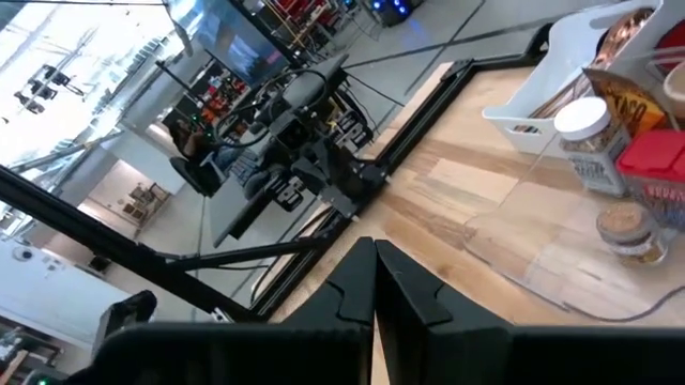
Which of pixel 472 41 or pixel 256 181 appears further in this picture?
pixel 472 41

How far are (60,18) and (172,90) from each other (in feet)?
4.249

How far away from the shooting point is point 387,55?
169.56 inches

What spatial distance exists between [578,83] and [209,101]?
4482mm

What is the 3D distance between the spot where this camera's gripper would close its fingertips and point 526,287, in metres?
0.348

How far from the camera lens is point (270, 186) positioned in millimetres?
533

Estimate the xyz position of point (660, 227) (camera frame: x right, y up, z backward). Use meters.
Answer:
(0.301, -0.031, -0.327)

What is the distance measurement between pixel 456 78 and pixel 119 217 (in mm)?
4891

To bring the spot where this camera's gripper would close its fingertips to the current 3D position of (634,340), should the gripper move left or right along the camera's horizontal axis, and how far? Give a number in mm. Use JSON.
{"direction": "right", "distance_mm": 19}

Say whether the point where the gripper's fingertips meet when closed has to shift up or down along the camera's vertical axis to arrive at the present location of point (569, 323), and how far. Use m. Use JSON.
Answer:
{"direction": "down", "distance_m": 0.106}

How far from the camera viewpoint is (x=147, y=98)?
4.319m

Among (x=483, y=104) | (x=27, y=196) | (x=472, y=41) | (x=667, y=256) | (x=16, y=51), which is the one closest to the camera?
(x=667, y=256)

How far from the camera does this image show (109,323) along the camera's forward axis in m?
0.366

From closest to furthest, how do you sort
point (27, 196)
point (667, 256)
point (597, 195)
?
point (667, 256) → point (597, 195) → point (27, 196)

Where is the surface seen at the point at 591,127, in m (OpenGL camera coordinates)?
(0.230, 0.062, -0.319)

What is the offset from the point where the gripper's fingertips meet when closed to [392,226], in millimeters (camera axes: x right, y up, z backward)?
(79, -39, -524)

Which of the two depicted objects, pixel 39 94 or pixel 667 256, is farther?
pixel 39 94

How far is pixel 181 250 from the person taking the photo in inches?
161.96

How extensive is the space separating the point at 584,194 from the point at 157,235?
15.526 ft

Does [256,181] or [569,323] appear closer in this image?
[569,323]

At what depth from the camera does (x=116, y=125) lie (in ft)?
14.000

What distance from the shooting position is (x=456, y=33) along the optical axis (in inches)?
126.93

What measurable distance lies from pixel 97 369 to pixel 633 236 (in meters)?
0.372

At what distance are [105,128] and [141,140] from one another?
411 mm

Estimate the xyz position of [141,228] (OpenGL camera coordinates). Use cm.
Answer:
(-265.4, -44.9, -456.7)

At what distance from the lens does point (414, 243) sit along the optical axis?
0.562 m

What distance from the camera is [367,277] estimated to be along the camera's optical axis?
77mm
